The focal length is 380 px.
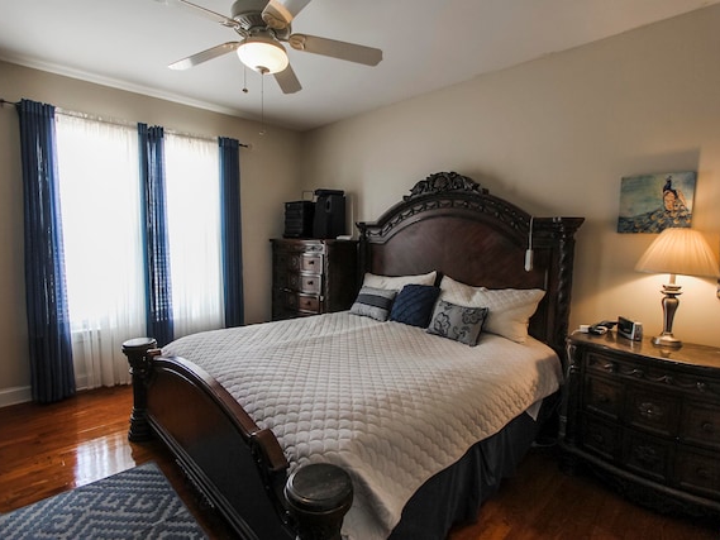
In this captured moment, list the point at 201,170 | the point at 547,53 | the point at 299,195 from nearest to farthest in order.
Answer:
the point at 547,53 < the point at 201,170 < the point at 299,195

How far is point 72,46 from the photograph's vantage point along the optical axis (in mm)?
2582

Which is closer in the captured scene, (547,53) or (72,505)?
(72,505)

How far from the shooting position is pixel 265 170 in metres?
4.37

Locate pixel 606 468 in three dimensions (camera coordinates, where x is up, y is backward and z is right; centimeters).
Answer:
(-110, -211, 136)

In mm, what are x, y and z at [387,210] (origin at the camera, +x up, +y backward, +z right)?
(588, -3711, 271)

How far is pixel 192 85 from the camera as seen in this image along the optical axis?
130 inches

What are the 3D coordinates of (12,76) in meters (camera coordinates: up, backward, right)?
(1.49, -2.81, -2.68)

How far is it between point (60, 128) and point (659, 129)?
4.31m

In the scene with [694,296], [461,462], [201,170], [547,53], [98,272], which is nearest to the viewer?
[461,462]

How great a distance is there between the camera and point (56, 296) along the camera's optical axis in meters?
3.00

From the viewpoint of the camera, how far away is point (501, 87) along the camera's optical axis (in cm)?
294

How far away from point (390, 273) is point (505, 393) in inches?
71.5

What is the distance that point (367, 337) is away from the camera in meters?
2.57

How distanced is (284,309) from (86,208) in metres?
2.10

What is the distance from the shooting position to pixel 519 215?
8.92ft

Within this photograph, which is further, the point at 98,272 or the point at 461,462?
the point at 98,272

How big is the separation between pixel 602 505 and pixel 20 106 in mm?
4671

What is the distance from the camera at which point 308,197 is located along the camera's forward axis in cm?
473

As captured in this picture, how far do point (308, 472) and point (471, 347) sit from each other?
4.96 ft

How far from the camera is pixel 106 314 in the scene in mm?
3310

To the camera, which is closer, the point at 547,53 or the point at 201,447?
the point at 201,447

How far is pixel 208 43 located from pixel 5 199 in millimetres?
2015
